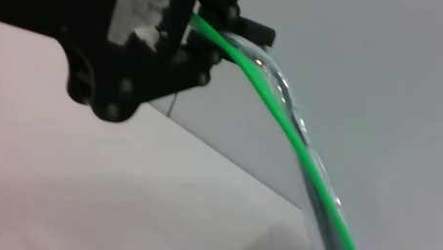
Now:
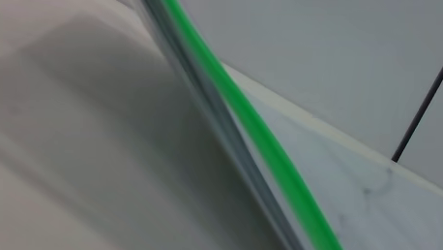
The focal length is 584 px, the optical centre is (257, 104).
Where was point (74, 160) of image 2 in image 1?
out of view
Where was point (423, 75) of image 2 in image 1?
out of view
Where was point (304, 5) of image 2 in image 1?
out of view
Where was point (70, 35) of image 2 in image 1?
[222, 220]
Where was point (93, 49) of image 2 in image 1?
[243, 237]
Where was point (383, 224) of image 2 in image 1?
out of view
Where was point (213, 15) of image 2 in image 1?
[357, 202]
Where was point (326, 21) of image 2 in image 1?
out of view
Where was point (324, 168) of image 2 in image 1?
out of view
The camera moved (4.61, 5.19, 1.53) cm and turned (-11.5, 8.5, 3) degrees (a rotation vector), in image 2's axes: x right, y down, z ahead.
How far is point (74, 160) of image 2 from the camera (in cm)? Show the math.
Same point in image 1: out of view, so can't triangulate
Estimated depth ≈ 30.1 cm
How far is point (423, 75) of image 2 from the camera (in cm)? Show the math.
Same point in image 1: out of view, so can't triangulate
Estimated depth ≈ 41.1 cm
